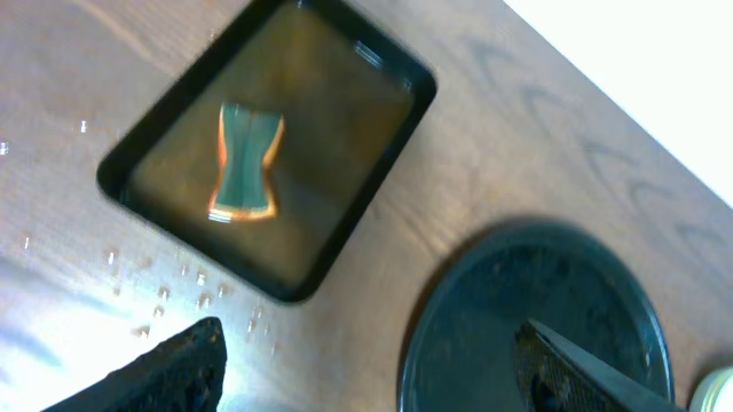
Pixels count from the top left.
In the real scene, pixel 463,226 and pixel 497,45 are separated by 9.4 inches, point to point.
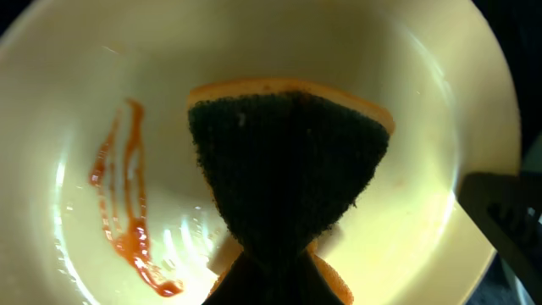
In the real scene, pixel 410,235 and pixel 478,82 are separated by 2.9 inches, point to point.
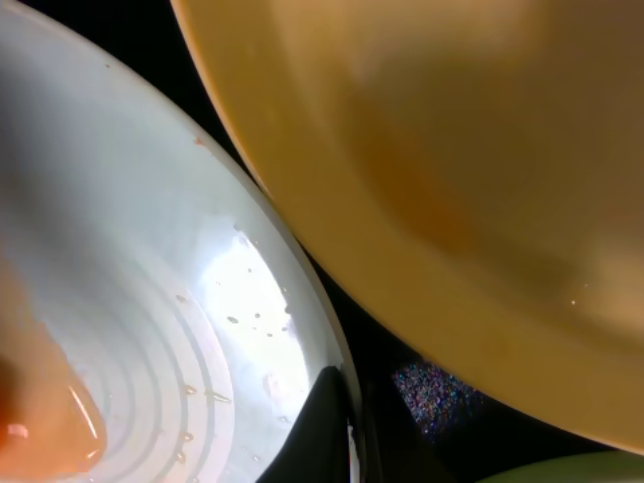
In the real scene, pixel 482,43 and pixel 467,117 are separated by 0.5 inches, point to point.
